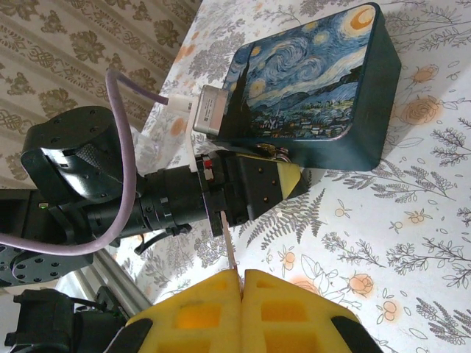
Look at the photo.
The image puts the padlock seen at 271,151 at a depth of 0.278 m.
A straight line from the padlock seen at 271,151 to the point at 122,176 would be 0.138 m long.
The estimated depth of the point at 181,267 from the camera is 0.395 m.
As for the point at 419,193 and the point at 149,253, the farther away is the point at 149,253.
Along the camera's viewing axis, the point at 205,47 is 0.585 m out.
